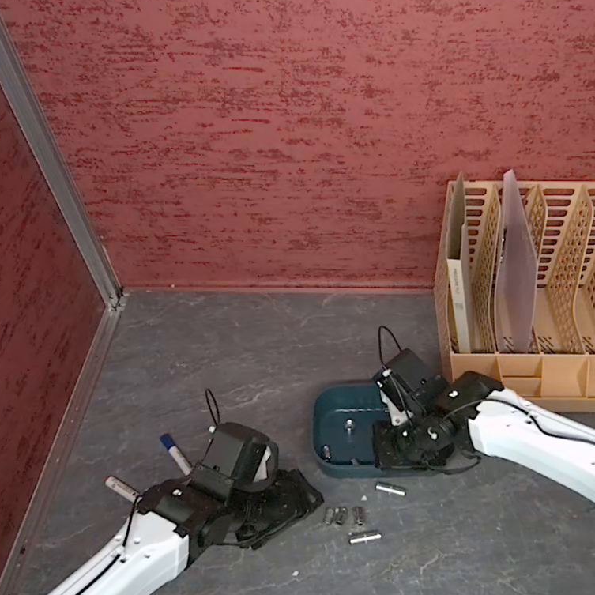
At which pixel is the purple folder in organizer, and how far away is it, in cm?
(514, 335), 115.3 cm
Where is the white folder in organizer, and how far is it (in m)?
(456, 279), 0.885 m
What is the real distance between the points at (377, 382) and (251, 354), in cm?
47.7
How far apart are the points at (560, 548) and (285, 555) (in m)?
0.426
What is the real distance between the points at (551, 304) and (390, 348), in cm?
35.5
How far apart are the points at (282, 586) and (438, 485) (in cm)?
29.4
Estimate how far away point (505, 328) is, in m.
1.172
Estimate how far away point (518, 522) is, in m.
0.915
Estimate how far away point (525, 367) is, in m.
1.030
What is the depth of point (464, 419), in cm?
60.6
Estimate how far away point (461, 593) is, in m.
0.846
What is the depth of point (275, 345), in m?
1.144
